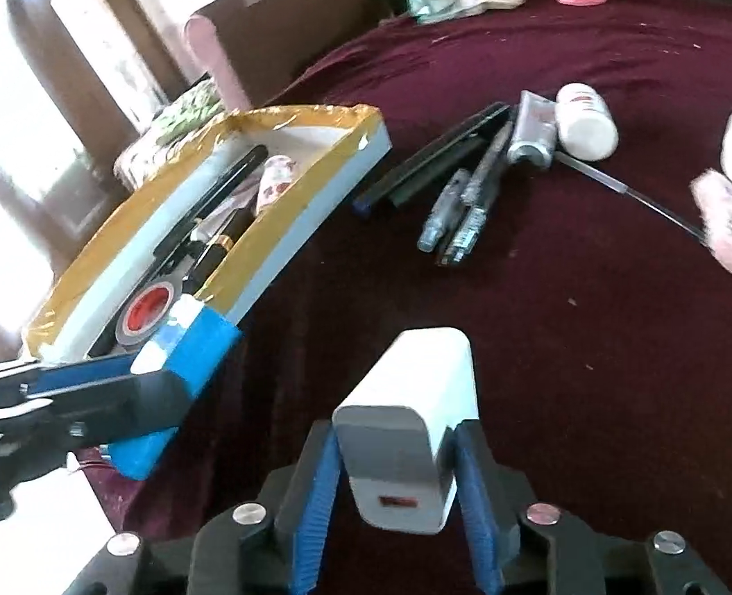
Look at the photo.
<question>depth of the maroon cloth-covered counter near (624, 357)
Use cm. Number only.</question>
<answer>15.0</answer>
<question>How far off is the spot at (82, 485) from whoever took this picture? Use cm. Number only.</question>
<answer>20.9</answer>
<question>Is it the spot at (85, 469) or the spot at (277, 162) that's closer to the camera?</question>
<answer>spot at (85, 469)</answer>
<question>Less than 20cm between the lens and the white rectangular charger block near (408, 426)?</question>
<answer>yes</answer>
